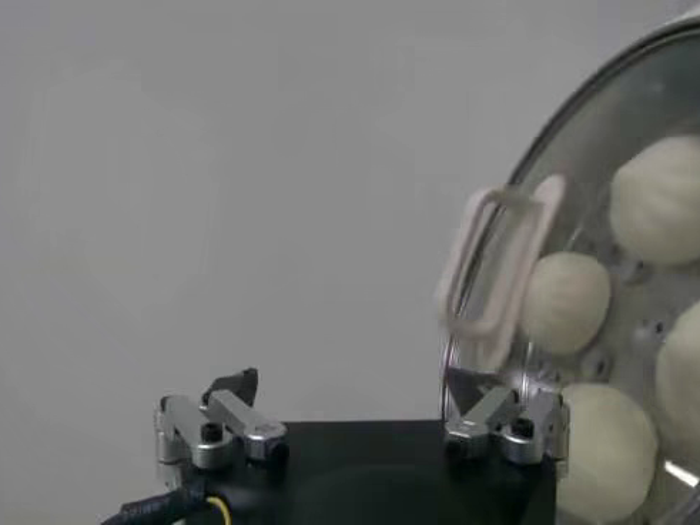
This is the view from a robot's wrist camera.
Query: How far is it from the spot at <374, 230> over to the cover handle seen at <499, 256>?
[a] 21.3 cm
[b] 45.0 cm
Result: a
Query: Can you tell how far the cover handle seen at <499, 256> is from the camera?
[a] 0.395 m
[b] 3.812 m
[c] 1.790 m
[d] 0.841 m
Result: a
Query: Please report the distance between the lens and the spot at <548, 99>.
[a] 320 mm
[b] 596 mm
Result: b
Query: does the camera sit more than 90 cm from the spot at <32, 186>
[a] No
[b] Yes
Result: a
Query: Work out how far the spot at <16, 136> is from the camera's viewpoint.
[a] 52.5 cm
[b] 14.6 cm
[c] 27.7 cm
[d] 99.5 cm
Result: a
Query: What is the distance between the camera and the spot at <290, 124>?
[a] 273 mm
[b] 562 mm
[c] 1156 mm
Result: b
